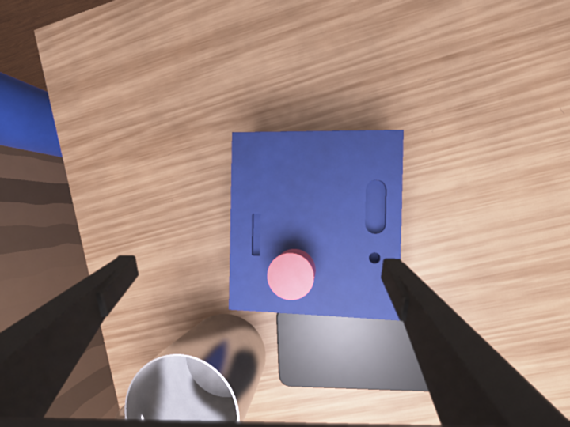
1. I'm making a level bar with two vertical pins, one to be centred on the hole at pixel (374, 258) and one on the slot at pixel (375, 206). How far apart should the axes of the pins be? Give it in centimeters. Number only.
3.9
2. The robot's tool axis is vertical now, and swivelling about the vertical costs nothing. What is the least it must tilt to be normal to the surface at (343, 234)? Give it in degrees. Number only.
0
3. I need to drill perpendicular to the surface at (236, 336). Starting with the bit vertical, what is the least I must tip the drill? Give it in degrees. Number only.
89
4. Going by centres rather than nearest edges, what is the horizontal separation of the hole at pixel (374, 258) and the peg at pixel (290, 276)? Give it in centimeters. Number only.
6.1
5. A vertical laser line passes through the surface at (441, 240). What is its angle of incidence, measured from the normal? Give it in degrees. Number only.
0
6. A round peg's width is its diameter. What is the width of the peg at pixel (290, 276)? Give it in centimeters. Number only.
3.3
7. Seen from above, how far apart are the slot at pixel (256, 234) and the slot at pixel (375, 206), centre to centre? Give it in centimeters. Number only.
9.4
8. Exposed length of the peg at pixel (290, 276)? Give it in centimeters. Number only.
2.7
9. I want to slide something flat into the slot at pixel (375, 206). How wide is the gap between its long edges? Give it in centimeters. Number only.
1.5
